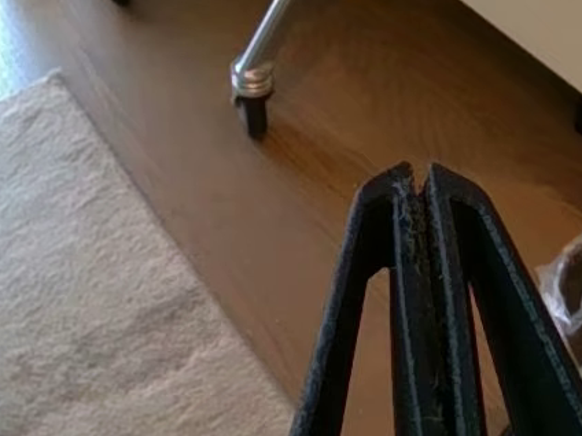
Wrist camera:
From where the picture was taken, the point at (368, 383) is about 85.9 cm away.
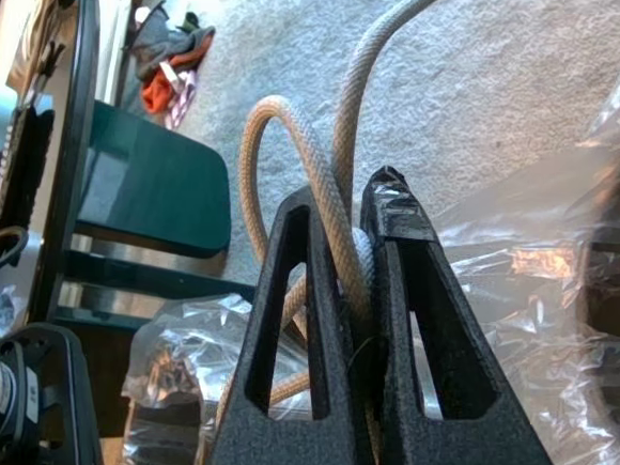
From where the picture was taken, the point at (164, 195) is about 125.9 cm away.
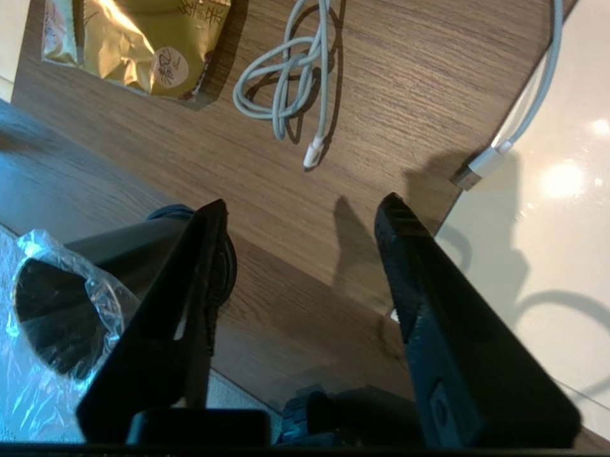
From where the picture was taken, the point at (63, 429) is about 51.5 cm away.
